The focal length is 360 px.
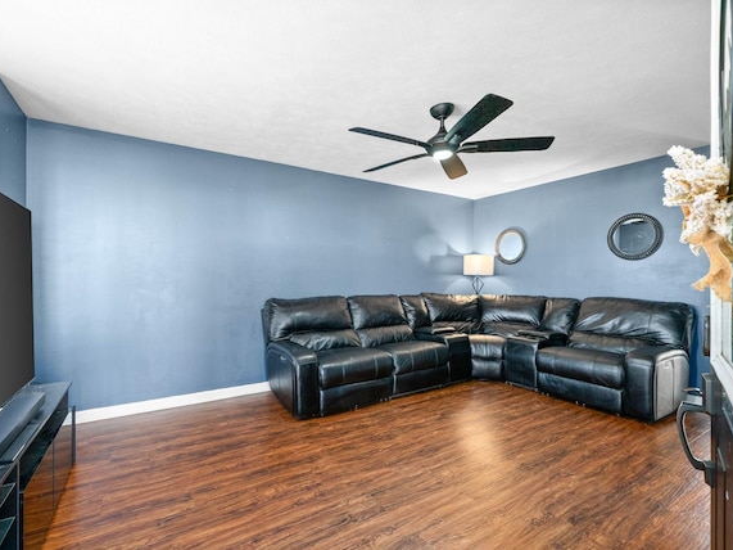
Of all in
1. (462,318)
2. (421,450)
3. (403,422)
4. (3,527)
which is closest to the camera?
(3,527)

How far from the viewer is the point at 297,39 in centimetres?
198

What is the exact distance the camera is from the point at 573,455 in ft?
8.20

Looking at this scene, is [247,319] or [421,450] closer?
[421,450]

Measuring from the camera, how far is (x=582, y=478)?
86.9 inches

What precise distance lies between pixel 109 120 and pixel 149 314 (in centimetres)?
170

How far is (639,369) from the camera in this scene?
3072mm

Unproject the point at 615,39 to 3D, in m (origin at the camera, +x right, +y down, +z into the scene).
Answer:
(1.34, -1.27, 1.98)

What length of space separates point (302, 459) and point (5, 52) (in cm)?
303

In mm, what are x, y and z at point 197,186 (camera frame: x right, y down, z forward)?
(-1714, -886, 3652)

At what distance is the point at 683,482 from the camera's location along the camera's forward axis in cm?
216

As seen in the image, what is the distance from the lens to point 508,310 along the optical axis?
4888mm

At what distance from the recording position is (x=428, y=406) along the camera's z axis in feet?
11.3

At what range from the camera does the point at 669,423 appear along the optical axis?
10.1ft

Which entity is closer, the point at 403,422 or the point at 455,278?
the point at 403,422

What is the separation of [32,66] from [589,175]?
5332mm

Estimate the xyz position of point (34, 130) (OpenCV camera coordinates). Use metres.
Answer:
(-2.74, -1.19, 2.96)

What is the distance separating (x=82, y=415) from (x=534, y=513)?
138 inches

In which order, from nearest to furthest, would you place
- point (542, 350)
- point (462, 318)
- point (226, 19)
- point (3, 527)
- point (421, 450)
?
point (3, 527)
point (226, 19)
point (421, 450)
point (542, 350)
point (462, 318)

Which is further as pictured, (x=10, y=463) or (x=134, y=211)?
(x=134, y=211)

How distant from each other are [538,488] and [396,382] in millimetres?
1685

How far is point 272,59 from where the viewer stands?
2.16m

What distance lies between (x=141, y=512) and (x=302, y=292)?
265 cm
